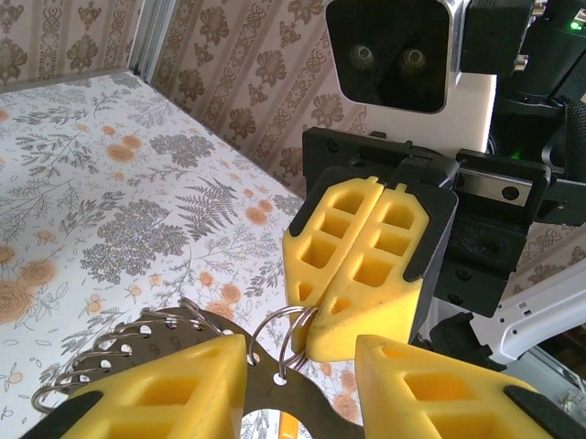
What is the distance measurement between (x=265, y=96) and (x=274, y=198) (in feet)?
0.730

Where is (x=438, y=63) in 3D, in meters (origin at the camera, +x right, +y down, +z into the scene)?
(0.046, -0.051, 0.115)

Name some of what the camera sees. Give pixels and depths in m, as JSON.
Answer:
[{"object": "flat holed plate", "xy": [275, 395], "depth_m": 0.098}]

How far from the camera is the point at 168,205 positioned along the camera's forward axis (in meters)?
0.537

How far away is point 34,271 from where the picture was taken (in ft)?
1.231

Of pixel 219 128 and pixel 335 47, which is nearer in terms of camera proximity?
pixel 335 47

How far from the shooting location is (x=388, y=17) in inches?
4.33

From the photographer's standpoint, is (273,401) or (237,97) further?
(237,97)

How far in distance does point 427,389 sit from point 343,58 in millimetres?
109

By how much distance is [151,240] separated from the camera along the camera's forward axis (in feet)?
1.574

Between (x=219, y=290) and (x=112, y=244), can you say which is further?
(x=219, y=290)

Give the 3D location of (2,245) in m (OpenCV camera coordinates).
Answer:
(-0.313, 0.027, 0.375)

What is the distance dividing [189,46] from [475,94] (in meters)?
0.751

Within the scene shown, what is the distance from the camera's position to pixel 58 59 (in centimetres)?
61.1

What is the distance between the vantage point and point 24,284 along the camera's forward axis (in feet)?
1.184

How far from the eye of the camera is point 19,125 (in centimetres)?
49.4

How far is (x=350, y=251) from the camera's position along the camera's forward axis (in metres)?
0.118

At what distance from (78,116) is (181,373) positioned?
0.623 m
